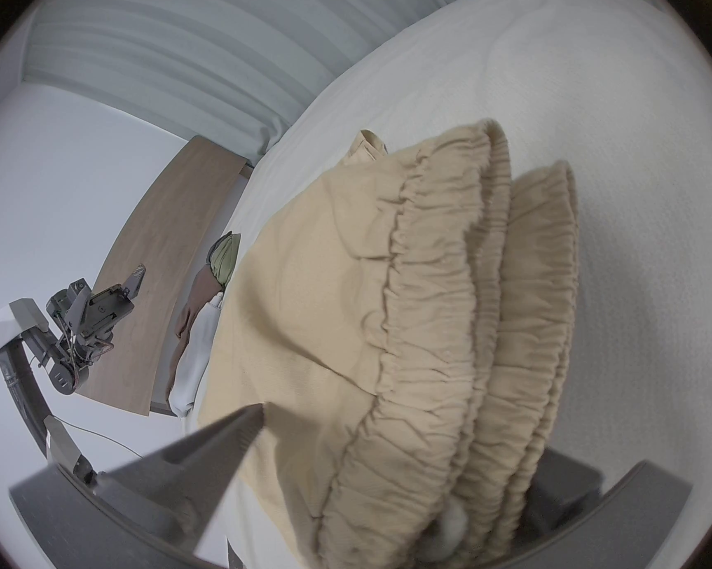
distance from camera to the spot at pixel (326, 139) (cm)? 30.9 cm
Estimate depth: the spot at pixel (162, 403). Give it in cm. 62.5 cm
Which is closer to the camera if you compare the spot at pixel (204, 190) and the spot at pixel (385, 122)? the spot at pixel (385, 122)
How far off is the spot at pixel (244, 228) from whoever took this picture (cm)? 52.6 cm
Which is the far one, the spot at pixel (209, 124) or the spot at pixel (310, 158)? the spot at pixel (209, 124)
